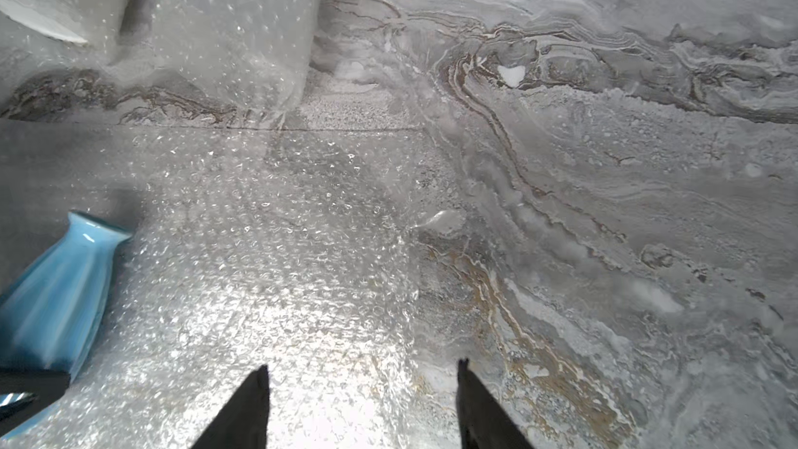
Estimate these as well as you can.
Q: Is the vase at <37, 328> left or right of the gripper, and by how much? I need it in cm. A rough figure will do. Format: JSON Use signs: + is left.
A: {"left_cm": 20}
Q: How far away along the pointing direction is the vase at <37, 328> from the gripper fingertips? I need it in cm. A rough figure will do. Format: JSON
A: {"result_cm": 8}
